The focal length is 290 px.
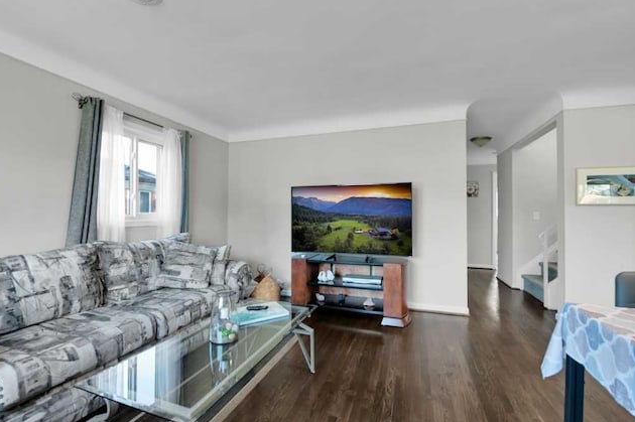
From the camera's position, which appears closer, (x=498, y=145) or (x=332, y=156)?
(x=332, y=156)

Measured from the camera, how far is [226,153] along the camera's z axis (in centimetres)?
449

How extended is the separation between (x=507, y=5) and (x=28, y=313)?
3.54 meters

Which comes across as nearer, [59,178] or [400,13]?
[400,13]

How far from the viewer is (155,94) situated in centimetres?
312

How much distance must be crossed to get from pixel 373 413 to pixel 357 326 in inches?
54.1

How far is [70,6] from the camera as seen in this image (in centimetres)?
182

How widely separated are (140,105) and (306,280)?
105 inches

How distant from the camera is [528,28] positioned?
6.48 ft

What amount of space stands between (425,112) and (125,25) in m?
3.03

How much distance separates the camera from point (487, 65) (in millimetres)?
2491

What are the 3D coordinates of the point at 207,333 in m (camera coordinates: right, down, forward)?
(-0.72, 0.81, 1.91)

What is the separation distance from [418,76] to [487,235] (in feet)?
16.7

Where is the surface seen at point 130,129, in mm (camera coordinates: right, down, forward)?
(-1961, -856, 3063)

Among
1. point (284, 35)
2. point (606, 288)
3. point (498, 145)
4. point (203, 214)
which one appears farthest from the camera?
point (498, 145)

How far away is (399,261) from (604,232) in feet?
6.73

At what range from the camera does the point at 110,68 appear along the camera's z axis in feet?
8.42

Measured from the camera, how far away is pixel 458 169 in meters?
3.42

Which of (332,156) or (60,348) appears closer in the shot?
(60,348)

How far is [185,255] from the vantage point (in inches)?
117

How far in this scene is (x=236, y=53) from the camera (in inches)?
92.0

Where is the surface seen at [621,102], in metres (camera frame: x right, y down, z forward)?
(3.09, -1.11, 2.95)

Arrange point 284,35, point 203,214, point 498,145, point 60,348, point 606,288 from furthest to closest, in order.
point 498,145 → point 203,214 → point 606,288 → point 284,35 → point 60,348
